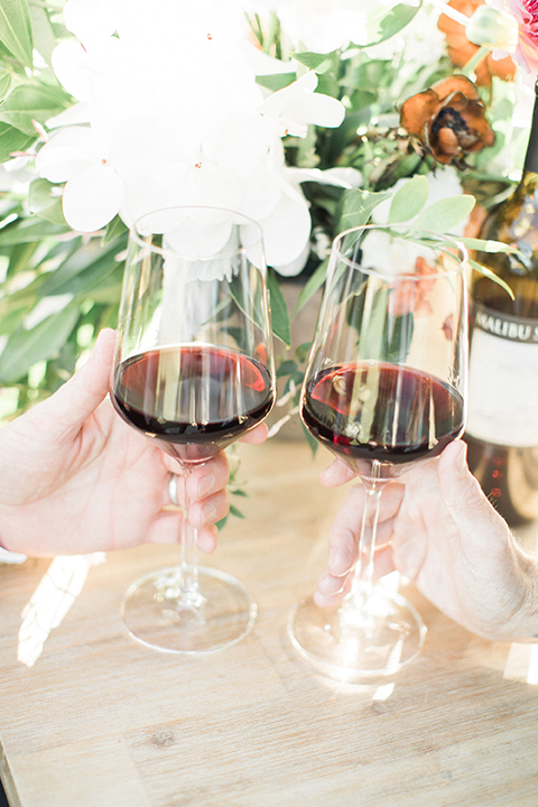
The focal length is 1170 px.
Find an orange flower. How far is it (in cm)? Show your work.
Position in the image: (448, 119)
Opposite edges: (407, 99), (493, 141)
Span in the image = √((493 - 407)² + (141 - 99)²) = 96 px
True span ≈ 5.7 cm
Depth = focal length × true span / span in the image = 1170 × 5.7 / 96 = 69.5 cm
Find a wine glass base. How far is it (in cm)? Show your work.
Position in the image: (358, 636)
Opposite edges: (289, 637), (425, 633)
Span in the image = √((425 - 289)² + (637 - 633)²) = 136 px
True span ≈ 7.7 cm
Depth = focal length × true span / span in the image = 1170 × 7.7 / 136 = 66.2 cm
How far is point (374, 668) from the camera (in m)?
0.643
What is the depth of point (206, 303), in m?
0.584
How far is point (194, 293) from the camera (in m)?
0.581
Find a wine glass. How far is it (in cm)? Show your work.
Position in the image: (382, 417)
Opposite edges: (352, 679), (402, 225)
Span in the image = √((402 - 352)² + (679 - 225)²) = 457 px
True span ≈ 23.4 cm
Depth = focal length × true span / span in the image = 1170 × 23.4 / 457 = 59.9 cm
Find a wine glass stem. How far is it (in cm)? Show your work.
Position in the image: (188, 554)
Opposite edges: (186, 466), (189, 606)
Span in the image = √((189 - 186)² + (606 - 466)²) = 140 px
True span ≈ 8.1 cm
Depth = focal length × true span / span in the image = 1170 × 8.1 / 140 = 67.7 cm
